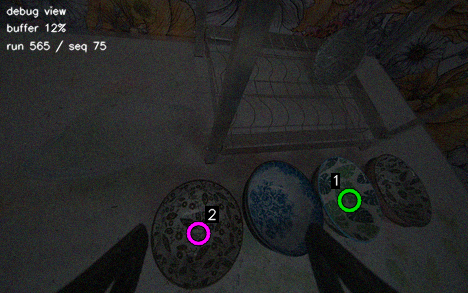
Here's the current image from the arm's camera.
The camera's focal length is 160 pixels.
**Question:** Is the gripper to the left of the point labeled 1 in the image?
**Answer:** Yes

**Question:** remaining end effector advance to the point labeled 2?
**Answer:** Approx. 10.7 cm

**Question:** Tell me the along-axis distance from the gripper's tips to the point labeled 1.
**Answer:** Approx. 15.9 cm

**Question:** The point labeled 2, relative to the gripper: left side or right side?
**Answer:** Left

